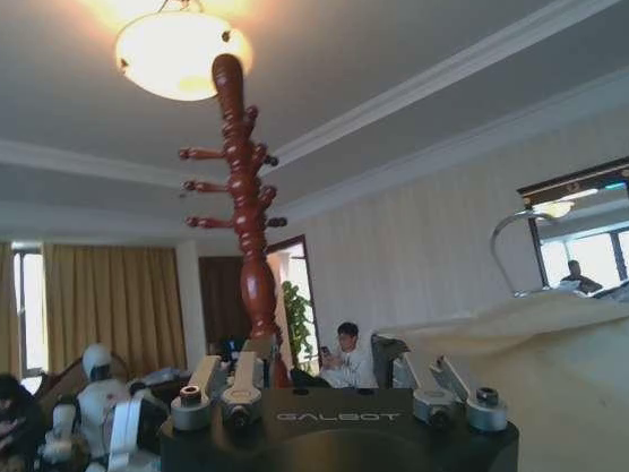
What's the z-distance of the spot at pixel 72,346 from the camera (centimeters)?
Estimated at 461 cm.
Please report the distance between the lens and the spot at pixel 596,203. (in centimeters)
Depth: 320 cm.
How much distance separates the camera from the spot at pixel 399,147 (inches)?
I'd say 156 in.
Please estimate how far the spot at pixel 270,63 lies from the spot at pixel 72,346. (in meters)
Straight line: 3.75 m.
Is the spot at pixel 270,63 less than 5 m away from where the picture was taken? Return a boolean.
true
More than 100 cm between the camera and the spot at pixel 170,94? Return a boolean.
true
